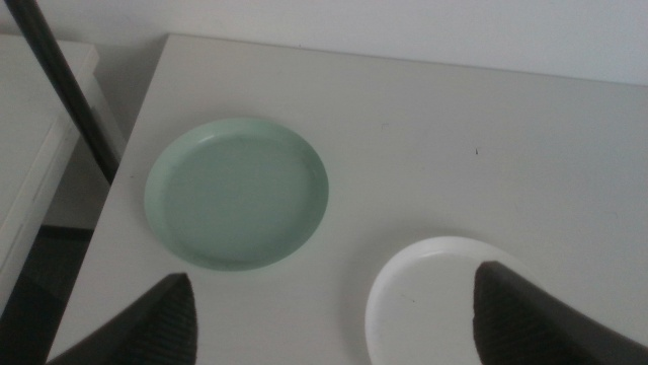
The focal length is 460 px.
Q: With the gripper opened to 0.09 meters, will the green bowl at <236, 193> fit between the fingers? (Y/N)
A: N
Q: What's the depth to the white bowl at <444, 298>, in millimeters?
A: 440 millimeters
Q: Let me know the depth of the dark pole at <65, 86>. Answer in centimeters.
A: 39.9 centimeters
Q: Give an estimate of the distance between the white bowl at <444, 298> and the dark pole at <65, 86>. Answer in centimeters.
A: 39.3 centimeters
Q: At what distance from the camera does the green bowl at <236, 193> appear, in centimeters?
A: 48.6 centimeters
